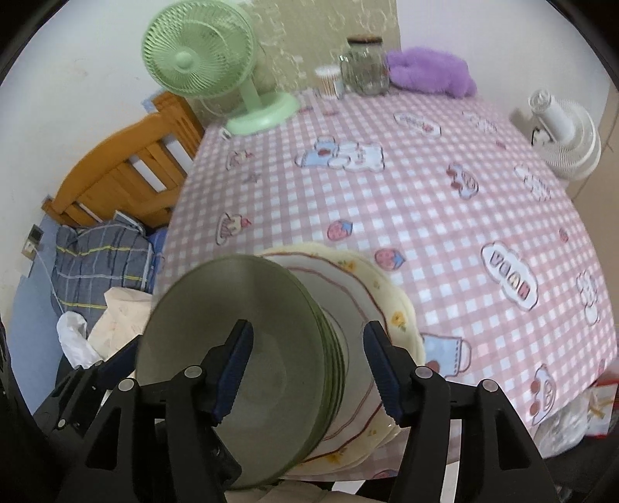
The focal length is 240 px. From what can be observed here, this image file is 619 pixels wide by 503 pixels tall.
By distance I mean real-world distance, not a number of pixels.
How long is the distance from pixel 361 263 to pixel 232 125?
0.424 meters

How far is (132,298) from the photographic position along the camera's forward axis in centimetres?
54.5

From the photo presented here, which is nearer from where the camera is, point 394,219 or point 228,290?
point 228,290

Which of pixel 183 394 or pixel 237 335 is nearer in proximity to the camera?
pixel 183 394

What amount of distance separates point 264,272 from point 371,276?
0.350 ft

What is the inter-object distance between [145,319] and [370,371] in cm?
58.1

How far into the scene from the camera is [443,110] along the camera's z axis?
349 mm

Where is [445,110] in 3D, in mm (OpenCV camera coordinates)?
(280, -315, 349)

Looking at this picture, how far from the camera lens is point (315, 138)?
0.363m

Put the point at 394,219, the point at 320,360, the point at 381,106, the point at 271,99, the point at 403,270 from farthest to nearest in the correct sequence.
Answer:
the point at 271,99, the point at 381,106, the point at 394,219, the point at 403,270, the point at 320,360

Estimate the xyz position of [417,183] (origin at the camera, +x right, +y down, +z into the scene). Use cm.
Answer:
(14.6, -10.8, 28.0)

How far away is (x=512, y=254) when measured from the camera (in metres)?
0.208

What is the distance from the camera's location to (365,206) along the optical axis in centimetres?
27.9

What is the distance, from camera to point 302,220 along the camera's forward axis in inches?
11.40

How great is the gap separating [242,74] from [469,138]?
40.4 cm

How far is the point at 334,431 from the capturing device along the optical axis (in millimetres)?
143

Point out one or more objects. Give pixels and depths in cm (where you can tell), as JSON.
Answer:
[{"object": "bowls", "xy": [282, 348]}, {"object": "plates", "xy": [399, 310], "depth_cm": 17.9}]

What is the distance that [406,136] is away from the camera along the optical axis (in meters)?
0.326
